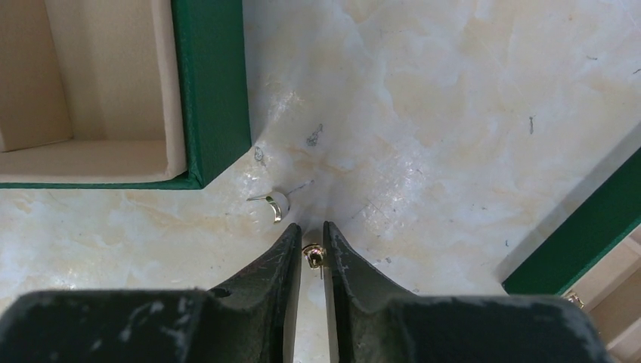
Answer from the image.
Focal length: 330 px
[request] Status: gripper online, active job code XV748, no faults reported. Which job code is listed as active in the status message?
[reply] The active job code is XV748.
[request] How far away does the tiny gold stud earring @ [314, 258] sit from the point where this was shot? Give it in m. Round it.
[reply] 0.15 m
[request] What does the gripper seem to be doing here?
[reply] It seems to be picking up a tiny shiny item from the marbled surface.
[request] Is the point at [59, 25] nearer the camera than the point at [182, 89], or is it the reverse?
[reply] the point at [182, 89]
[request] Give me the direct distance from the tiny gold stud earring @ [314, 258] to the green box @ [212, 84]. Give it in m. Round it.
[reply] 0.09 m
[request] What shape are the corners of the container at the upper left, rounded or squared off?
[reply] Squared off
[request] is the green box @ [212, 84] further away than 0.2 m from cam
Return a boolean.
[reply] false
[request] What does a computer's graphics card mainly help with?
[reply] It mainly helps the computer draw images and video on the screen.
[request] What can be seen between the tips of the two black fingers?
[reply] A small shiny gold-coloured piece is between the fingertips.
